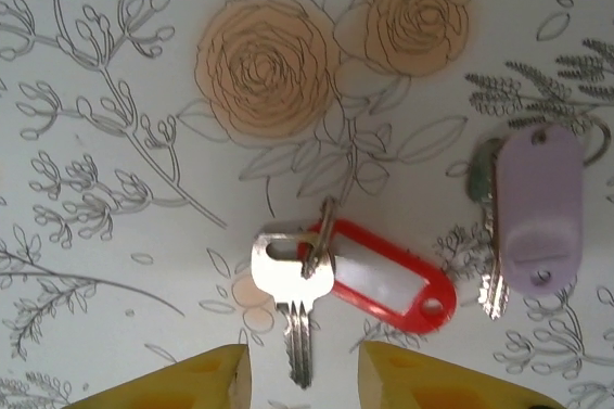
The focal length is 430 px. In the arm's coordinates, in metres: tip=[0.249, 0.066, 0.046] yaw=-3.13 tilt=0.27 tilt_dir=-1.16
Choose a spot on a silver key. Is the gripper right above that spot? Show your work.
Silver key: at (294, 293)
Going straight down, the gripper lands at: (314, 297)
Offset right in the image ≈ -0.006 m
Offset up in the image ≈ 0.000 m
Image right, in the arm's axes = (cos(yaw), sin(yaw)) = (cos(-3.13), sin(-3.13)) = (-1.000, -0.012)
Image up, in the arm's axes = (-sin(yaw), cos(yaw)) = (0.012, -1.000)
Move = offset right * image right + offset up * image up = -0.006 * (-1.000, -0.012) + 0.000 * (0.012, -1.000) = (0.006, 0.000) m
Goal = tip + move = (0.249, 0.066) + (0.006, 0.000) = (0.255, 0.066) m
Length of the move = sqrt(0.006^2 + 0.000^2) = 0.006 m
Lined up (within 0.02 m)? 0.006 < 0.02, so yes
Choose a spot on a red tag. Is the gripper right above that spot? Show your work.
Red tag: at (388, 283)
Going straight down, the gripper lands at: (314, 297)
Offset right in the image ≈ 0.022 m
Offset up in the image ≈ 0.005 m
Image right, in the arm's axes = (cos(yaw), sin(yaw)) = (cos(-3.13), sin(-3.13)) = (-1.000, -0.012)
Image up, in the arm's axes = (-sin(yaw), cos(yaw)) = (0.012, -1.000)
Move = offset right * image right + offset up * image up = 0.022 * (-1.000, -0.012) + 0.005 * (0.012, -1.000) = (-0.022, -0.005) m
Goal = tip + move = (0.249, 0.066) + (-0.022, -0.005) = (0.227, 0.061) m
Length of the move = sqrt((-0.022)^2 + (-0.005)^2) = 0.023 m
Lined up (within 0.02 m)? 0.023 >= 0.02, so no
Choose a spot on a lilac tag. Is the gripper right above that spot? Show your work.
Lilac tag: at (538, 217)
Going straight down, the gripper lands at: (314, 297)
Offset right in the image ≈ 0.061 m
Offset up in the image ≈ 0.025 m
Image right, in the arm's axes = (cos(yaw), sin(yaw)) = (cos(-3.13), sin(-3.13)) = (-1.000, -0.012)
Image up, in the arm's axes = (-sin(yaw), cos(yaw)) = (0.012, -1.000)
Move = offset right * image right + offset up * image up = 0.061 * (-1.000, -0.012) + 0.025 * (0.012, -1.000) = (-0.061, -0.026) m
Goal = tip + move = (0.249, 0.066) + (-0.061, -0.026) = (0.188, 0.040) m
Length of the move = sqrt((-0.061)^2 + (-0.026)^2) = 0.066 m
Lined up (within 0.02 m)? 0.066 >= 0.02, so no
